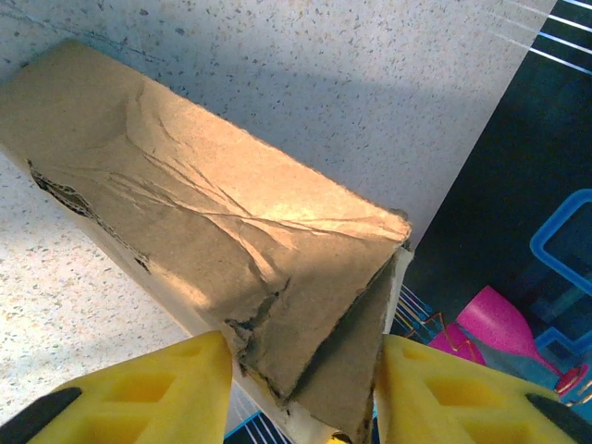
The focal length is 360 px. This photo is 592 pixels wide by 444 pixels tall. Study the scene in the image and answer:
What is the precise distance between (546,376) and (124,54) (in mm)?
745

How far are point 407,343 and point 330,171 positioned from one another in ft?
0.88

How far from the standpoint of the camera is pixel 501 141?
508 millimetres

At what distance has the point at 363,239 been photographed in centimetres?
9.1

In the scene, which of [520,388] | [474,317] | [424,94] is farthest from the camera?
[474,317]

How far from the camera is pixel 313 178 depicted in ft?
0.34

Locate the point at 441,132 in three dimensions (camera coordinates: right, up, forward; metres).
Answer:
(0.178, 0.108, 0.438)

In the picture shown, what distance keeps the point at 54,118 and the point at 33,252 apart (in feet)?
0.35

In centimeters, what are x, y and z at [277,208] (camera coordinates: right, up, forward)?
(-0.5, 0.4, 9.9)

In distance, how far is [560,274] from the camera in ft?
1.69

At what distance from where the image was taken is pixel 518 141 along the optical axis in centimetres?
49.1

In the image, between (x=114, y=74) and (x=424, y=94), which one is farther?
(x=424, y=94)

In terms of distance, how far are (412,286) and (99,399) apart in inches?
30.45

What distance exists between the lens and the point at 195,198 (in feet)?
0.34

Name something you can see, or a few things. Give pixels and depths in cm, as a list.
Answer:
- box [213, 222]: 9.9 cm

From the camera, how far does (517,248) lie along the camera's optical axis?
55.2 centimetres

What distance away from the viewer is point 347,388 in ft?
0.24

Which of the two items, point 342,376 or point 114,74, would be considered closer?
point 342,376
